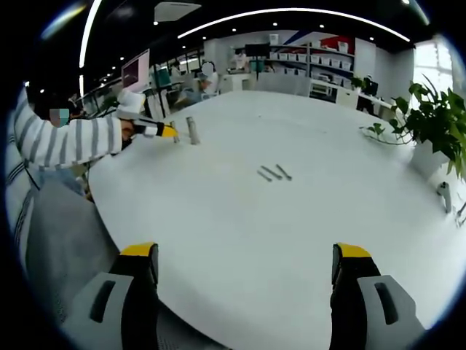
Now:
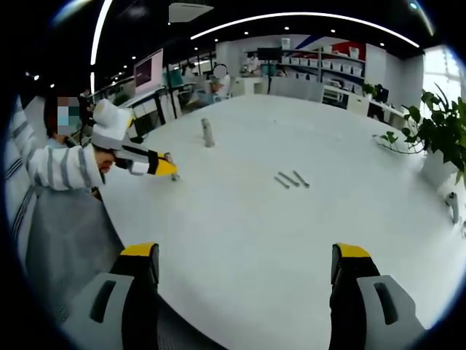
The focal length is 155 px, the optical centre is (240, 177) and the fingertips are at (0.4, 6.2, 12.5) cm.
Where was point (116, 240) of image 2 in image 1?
[110, 243]
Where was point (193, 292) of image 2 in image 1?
[191, 291]
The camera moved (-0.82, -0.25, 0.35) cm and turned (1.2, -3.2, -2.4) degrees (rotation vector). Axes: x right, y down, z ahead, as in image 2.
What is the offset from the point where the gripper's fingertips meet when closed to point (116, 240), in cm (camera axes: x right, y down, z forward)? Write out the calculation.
Same point in image 1: (110, 243)
Lens distortion: too large to triangulate
Depth by eye ≈ 19.9 cm
Right of the camera ≈ -23.2 cm
Down from the camera ≈ 11.8 cm
Offset = (right, down, depth) − fingertips = (-23.2, 11.8, 19.9) − (0.4, 6.2, 12.5) = (-23.6, 5.6, 7.4) cm
Between the fingers? no
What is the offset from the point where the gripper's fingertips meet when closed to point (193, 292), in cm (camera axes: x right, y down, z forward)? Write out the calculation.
Same point in image 1: (191, 291)
Lens distortion: too large to triangulate
Depth by eye ≈ 14.1 cm
Right of the camera ≈ -5.7 cm
Down from the camera ≈ 13.6 cm
Offset = (right, down, depth) − fingertips = (-5.7, 13.6, 14.1) − (0.4, 6.2, 12.5) = (-6.1, 7.4, 1.6) cm
Between the fingers? no
